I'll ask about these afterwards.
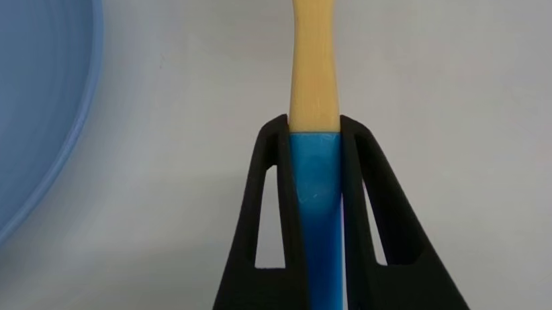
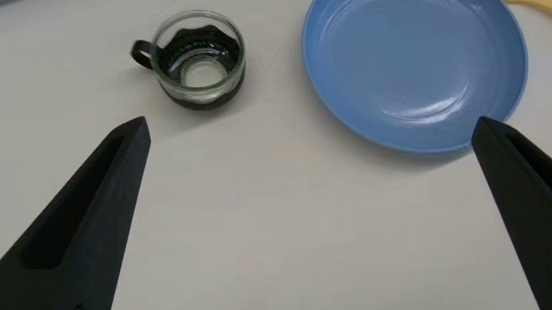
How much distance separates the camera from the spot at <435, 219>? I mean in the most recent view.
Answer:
about 35.5 centimeters
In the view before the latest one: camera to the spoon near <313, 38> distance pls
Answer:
about 11.8 centimeters
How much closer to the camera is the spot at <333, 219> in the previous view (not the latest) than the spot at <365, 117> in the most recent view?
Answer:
26.6 centimeters
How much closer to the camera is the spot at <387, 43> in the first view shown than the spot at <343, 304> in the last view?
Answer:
13.2 centimeters
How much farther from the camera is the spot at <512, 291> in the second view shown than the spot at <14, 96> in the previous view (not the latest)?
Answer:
18.1 centimeters
